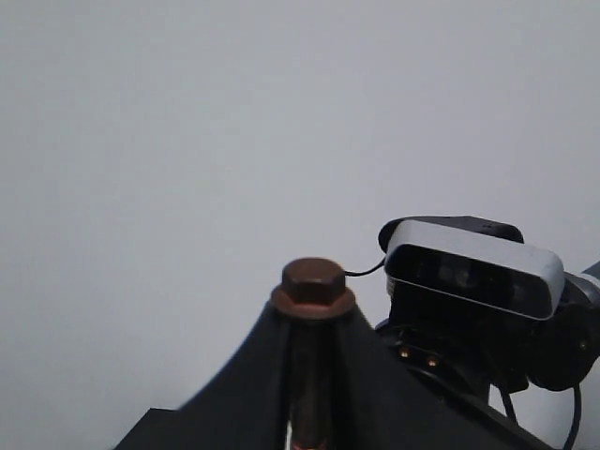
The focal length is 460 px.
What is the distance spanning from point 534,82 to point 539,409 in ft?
1.704

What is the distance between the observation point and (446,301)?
220 millimetres

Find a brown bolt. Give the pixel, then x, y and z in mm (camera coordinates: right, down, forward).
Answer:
[311,284], at (3, 18, 106)

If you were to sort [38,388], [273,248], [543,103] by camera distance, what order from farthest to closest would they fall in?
[38,388], [273,248], [543,103]

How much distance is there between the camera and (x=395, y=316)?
24.5 centimetres

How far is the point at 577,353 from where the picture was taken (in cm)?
27.1

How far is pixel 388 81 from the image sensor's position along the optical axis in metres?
0.658

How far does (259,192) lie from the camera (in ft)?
2.393

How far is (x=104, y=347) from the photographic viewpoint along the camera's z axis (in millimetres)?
841

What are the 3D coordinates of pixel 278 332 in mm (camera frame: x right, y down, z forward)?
(-5, 27, 97)

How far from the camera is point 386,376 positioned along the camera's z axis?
81mm

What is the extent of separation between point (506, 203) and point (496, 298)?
51.8cm

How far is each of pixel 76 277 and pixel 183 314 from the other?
19.8 cm

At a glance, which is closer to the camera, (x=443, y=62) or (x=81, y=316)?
(x=443, y=62)

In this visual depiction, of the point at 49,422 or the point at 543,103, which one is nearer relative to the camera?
the point at 543,103

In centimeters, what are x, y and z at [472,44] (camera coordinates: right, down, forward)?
(23.2, -21.7, 63.2)

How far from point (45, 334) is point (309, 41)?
69.3 cm

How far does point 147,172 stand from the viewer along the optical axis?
0.747 metres
